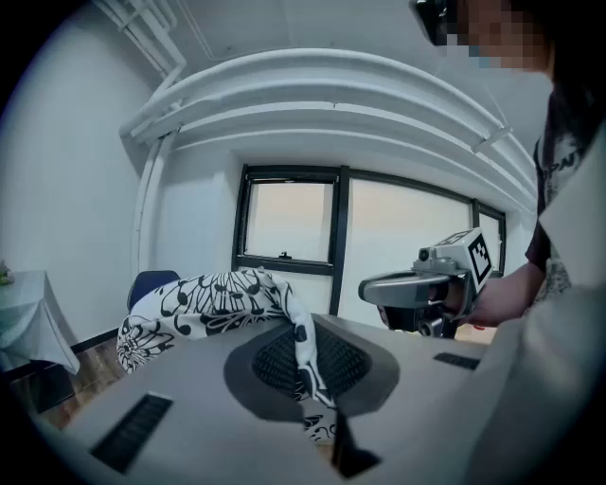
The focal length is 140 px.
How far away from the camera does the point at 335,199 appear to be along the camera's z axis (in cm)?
115.8

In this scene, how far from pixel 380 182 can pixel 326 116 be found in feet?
2.323

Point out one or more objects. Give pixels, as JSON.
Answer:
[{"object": "blue chair", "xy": [151, 285]}, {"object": "cushion", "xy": [204, 308]}, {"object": "dark-framed window", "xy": [290, 223]}]

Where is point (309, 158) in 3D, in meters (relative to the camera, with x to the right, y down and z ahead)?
(0.047, -0.690, 1.068)

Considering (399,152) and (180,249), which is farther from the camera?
(180,249)

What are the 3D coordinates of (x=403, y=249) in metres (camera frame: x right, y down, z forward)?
(0.890, 0.059, 1.117)

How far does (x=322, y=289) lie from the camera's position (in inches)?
46.48

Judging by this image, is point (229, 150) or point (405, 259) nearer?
point (229, 150)

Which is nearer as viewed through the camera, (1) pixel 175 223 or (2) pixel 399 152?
(2) pixel 399 152

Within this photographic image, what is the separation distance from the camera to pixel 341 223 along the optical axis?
43.20 inches

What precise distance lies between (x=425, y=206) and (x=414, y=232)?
11.70 inches

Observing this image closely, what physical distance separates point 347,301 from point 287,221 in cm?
87.8

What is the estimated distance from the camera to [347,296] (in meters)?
1.144

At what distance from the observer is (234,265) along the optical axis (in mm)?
1185

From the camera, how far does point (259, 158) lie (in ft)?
3.565

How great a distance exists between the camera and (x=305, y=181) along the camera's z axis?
116.6 centimetres

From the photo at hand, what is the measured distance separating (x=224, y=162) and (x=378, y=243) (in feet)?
4.622

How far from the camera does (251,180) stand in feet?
3.918
